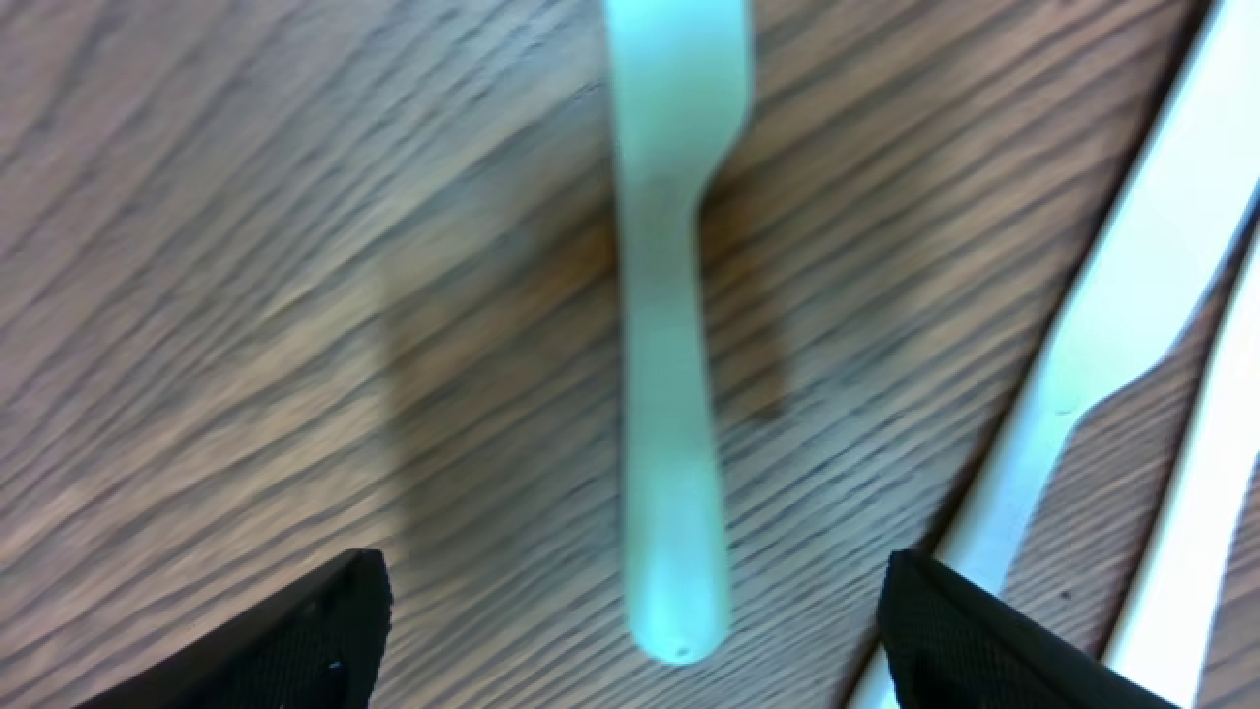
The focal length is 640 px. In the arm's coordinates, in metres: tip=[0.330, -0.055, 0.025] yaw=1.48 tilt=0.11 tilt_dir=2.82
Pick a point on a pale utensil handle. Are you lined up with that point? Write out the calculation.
Pale utensil handle: at (676, 524)
Spot straight below the gripper: (620, 472)
Error right in the image ≈ 0.011 m
Error up in the image ≈ -0.012 m
Image right, in the arm's axes = (cos(yaw), sin(yaw)) = (cos(1.48), sin(1.48)) = (0.091, 0.996)
Image up, in the arm's axes = (-sin(yaw), cos(yaw)) = (-0.996, 0.091)
Move = error right * image right + error up * image up = 0.011 * (0.091, 0.996) + (-0.012) * (-0.996, 0.091) = (0.013, 0.010) m
Target = tip + move = (0.330, -0.055) + (0.013, 0.010) = (0.343, -0.045) m
Distance to move = sqrt(0.013^2 + 0.010^2) = 0.016 m
Lined up (within 0.02 m)? 0.016 < 0.02, so yes
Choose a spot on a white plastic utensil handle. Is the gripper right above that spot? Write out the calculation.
White plastic utensil handle: at (1156, 648)
Spot straight below the gripper: (620, 472)
Error right in the image ≈ 0.117 m
Error up in the image ≈ -0.043 m
Image right, in the arm's axes = (cos(yaw), sin(yaw)) = (cos(1.48), sin(1.48)) = (0.091, 0.996)
Image up, in the arm's axes = (-sin(yaw), cos(yaw)) = (-0.996, 0.091)
Move = error right * image right + error up * image up = 0.117 * (0.091, 0.996) + (-0.043) * (-0.996, 0.091) = (0.053, 0.113) m
Target = tip + move = (0.330, -0.055) + (0.053, 0.113) = (0.383, 0.058) m
Distance to move = sqrt(0.053^2 + 0.113^2) = 0.125 m
Lined up (within 0.02 m)? 0.125 >= 0.02, so no
